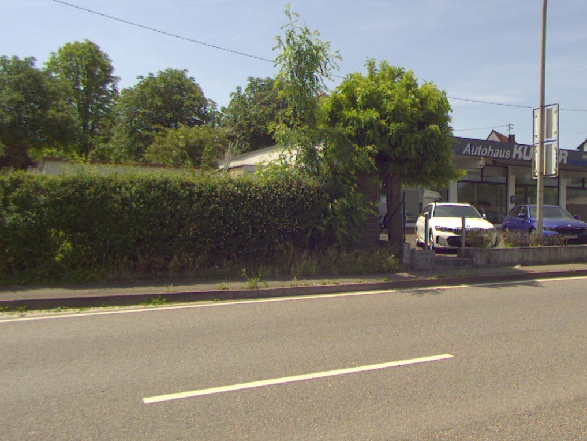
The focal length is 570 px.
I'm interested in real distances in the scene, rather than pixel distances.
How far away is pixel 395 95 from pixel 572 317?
589 cm

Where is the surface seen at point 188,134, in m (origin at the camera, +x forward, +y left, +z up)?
(29.75, 5.31, 4.26)

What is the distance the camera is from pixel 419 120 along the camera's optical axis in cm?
1226

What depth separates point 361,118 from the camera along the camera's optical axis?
11670mm

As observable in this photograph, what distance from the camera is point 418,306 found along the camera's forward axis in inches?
321

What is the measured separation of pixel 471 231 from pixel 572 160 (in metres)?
17.8

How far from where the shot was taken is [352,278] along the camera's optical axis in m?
10.0

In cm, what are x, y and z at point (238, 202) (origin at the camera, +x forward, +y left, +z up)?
(1061, 98, 32)

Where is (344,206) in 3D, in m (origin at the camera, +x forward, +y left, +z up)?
(12.45, -1.14, 0.29)

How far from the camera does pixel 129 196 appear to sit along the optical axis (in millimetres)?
10072

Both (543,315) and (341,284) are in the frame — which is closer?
(543,315)

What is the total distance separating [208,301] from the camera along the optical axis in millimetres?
8660

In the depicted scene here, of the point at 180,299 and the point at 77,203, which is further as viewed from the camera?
the point at 77,203

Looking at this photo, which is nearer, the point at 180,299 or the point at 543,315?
the point at 543,315

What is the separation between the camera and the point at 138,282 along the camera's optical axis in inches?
371

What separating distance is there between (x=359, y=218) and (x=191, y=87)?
35.8 meters

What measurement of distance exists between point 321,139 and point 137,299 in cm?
492

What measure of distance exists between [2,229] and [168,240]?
8.37 feet

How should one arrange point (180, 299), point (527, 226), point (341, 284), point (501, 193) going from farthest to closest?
point (501, 193)
point (527, 226)
point (341, 284)
point (180, 299)

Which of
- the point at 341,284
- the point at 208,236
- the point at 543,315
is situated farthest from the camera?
the point at 208,236

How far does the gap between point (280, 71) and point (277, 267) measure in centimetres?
386

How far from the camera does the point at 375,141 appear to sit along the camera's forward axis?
11.8m

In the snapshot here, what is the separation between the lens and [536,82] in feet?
46.8
